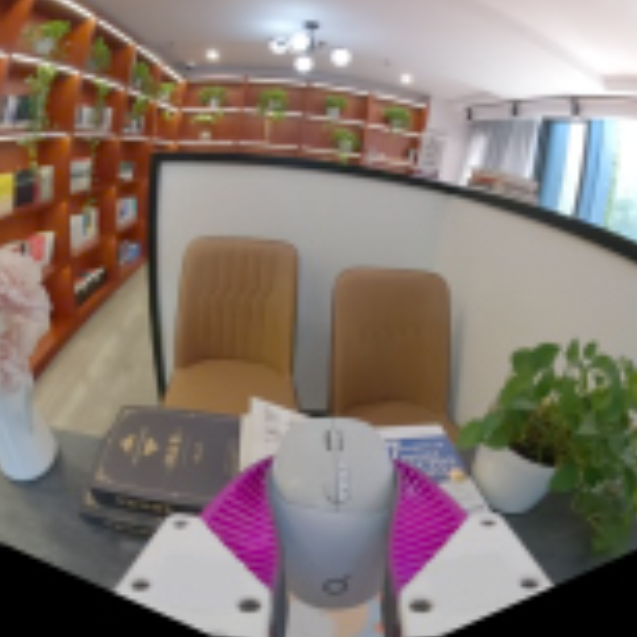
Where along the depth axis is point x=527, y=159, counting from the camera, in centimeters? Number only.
302.4
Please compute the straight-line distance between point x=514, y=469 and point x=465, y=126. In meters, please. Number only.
4.788
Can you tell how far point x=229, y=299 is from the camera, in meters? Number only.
1.226
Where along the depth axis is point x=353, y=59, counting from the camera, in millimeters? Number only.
2962
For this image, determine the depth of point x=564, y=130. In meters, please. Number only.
2.571
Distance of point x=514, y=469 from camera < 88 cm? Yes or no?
yes
